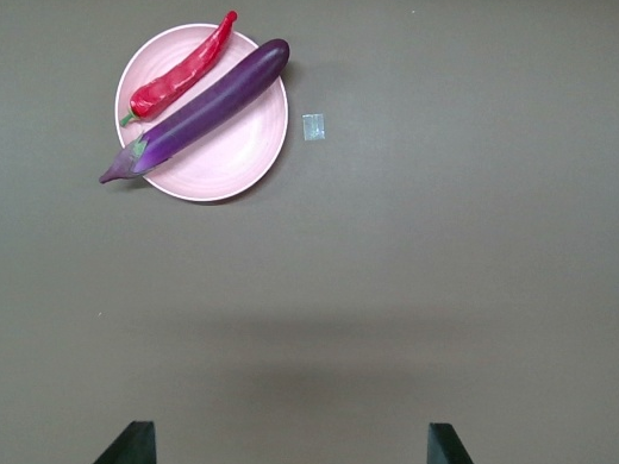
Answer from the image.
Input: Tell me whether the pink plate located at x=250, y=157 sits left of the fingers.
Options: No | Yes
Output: Yes
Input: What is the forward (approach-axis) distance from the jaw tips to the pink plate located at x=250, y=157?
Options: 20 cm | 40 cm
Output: 40 cm
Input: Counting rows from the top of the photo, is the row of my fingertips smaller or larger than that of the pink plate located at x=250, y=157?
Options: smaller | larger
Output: larger
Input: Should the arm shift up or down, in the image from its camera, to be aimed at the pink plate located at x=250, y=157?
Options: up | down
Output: up
